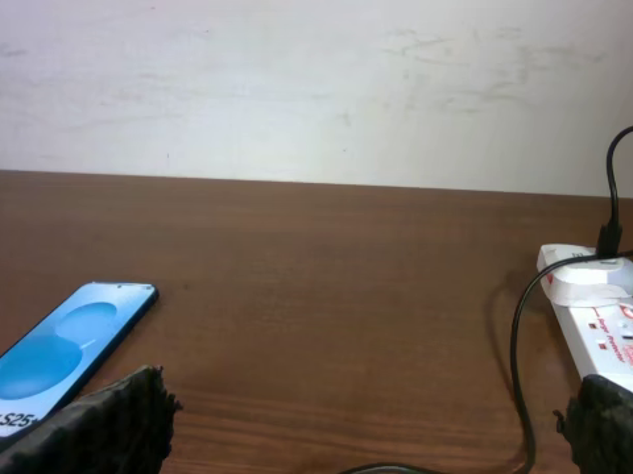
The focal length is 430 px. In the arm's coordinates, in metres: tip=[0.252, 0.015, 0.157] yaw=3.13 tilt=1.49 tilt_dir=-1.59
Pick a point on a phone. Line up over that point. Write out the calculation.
Phone: at (36, 377)
Where the gripper would land: below the image
Error right in the image ≈ -0.239 m
Error up in the image ≈ 0.145 m
Image right, in the arm's axes = (cos(yaw), sin(yaw)) = (cos(3.13), sin(3.13)) = (-1.000, 0.012)
Image up, in the arm's axes = (-sin(yaw), cos(yaw)) = (-0.012, -1.000)
Move = error right * image right + error up * image up = -0.239 * (-1.000, 0.012) + 0.145 * (-0.012, -1.000) = (0.237, -0.148) m
New position = tip + move = (0.252, 0.015) + (0.237, -0.148) = (0.489, -0.133) m
Distance to move = sqrt(0.237^2 + (-0.148)^2) = 0.279 m
Lined up before the move (within 0.02 m)? 0.279 >= 0.02, so no
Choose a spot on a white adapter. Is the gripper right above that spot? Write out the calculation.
White adapter: at (619, 349)
Where the gripper would land: below the image
Error right in the image ≈ 0.175 m
Error up in the image ≈ 0.161 m
Image right, in the arm's axes = (cos(yaw), sin(yaw)) = (cos(3.13), sin(3.13)) = (-1.000, 0.012)
Image up, in the arm's axes = (-sin(yaw), cos(yaw)) = (-0.012, -1.000)
Move = error right * image right + error up * image up = 0.175 * (-1.000, 0.012) + 0.161 * (-0.012, -1.000) = (-0.177, -0.159) m
New position = tip + move = (0.252, 0.015) + (-0.177, -0.159) = (0.075, -0.144) m
Distance to move = sqrt((-0.177)^2 + (-0.159)^2) = 0.238 m
Lined up (within 0.02 m)? 0.238 >= 0.02, so no
